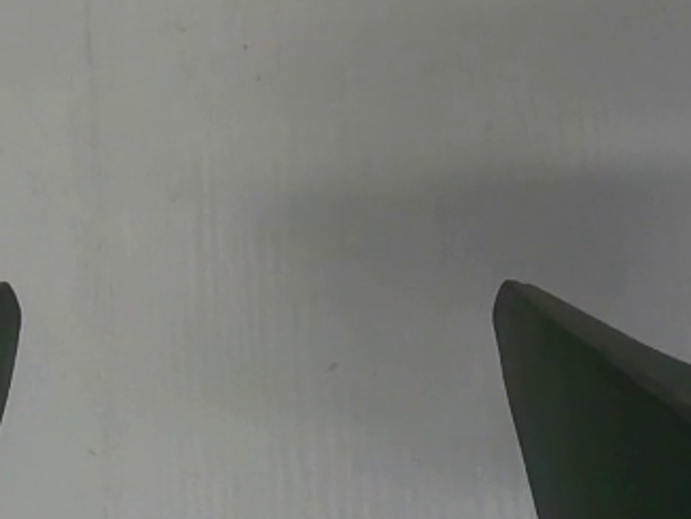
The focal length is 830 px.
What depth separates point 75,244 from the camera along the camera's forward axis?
279 mm

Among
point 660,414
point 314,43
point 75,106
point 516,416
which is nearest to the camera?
point 660,414

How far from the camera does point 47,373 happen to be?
288 millimetres

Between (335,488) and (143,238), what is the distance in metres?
0.10

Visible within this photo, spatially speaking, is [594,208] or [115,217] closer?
[594,208]

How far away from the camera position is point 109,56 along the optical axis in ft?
0.88

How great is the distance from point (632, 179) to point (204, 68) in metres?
0.13

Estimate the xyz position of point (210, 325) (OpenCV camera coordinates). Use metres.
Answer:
(-0.043, 0.021, 0.262)

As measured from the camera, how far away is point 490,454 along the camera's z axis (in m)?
0.23

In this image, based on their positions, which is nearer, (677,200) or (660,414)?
(660,414)

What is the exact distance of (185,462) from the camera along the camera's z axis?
0.887 ft

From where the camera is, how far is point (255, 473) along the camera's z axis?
10.27 inches

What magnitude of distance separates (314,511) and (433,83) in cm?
13.1

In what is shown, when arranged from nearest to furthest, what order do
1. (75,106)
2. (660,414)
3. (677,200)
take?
(660,414), (677,200), (75,106)

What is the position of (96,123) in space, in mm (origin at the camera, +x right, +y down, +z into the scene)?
(-85, -46, 272)

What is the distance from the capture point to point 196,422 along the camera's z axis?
0.876 feet

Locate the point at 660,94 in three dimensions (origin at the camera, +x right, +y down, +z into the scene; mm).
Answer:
(77, -41, 210)

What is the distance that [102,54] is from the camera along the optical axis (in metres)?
0.27

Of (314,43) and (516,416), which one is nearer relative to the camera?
(516,416)

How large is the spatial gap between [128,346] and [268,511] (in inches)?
2.77

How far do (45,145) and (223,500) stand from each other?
135 millimetres

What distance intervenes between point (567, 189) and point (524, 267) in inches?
0.92

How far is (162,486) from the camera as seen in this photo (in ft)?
0.90
